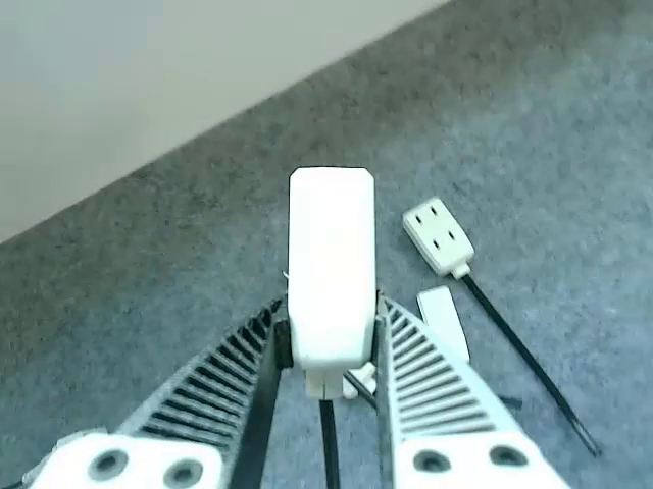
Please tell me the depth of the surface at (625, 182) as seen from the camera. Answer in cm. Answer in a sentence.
The estimated depth of the surface at (625, 182) from the camera is 31.4 cm.

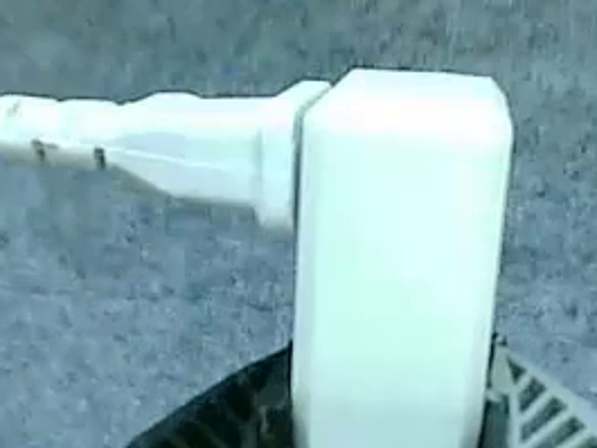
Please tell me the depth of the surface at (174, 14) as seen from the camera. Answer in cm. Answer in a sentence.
The estimated depth of the surface at (174, 14) from the camera is 24.7 cm.

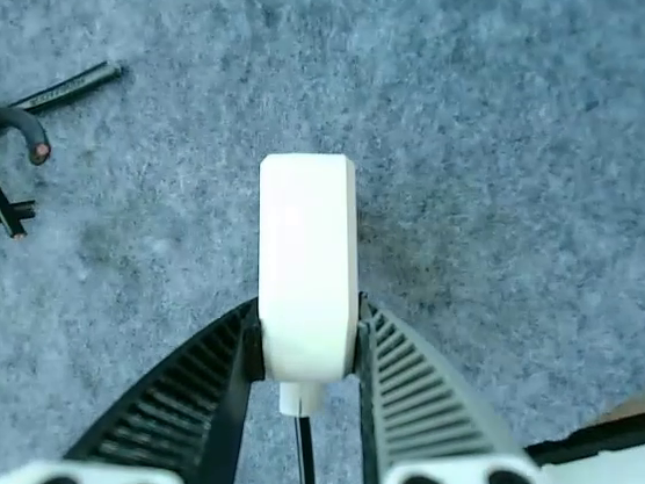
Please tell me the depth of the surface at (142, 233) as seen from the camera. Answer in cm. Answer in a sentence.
The estimated depth of the surface at (142, 233) from the camera is 15.7 cm.

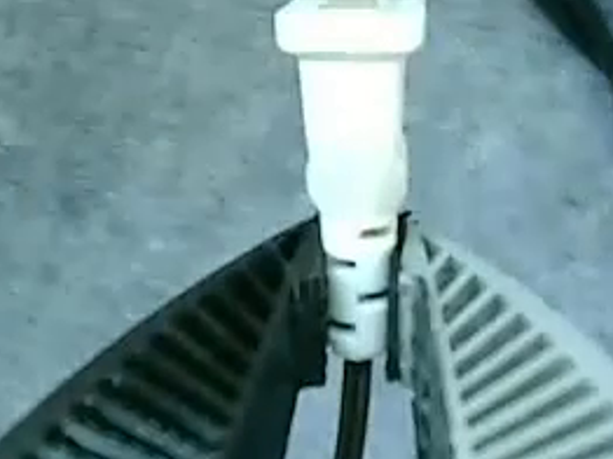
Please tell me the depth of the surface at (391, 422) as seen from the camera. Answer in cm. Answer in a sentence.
The estimated depth of the surface at (391, 422) from the camera is 22.8 cm.

